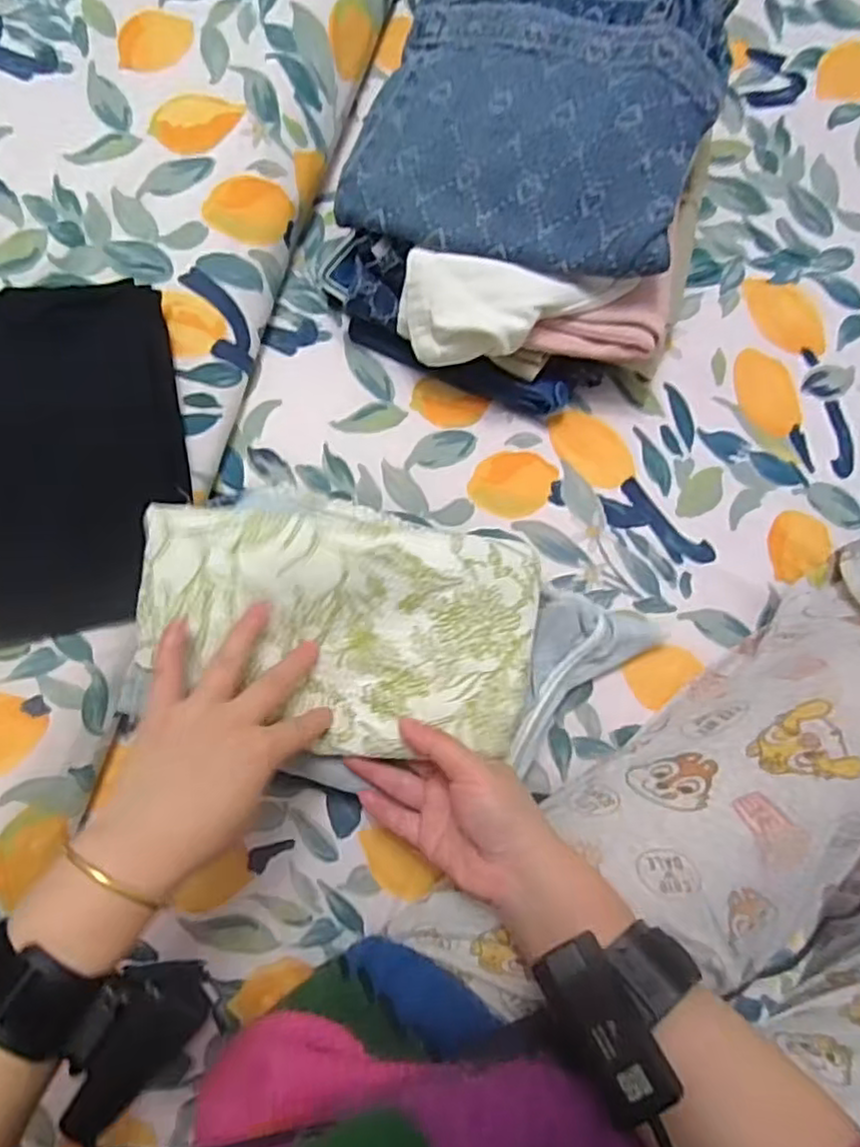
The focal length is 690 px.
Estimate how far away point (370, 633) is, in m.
0.407
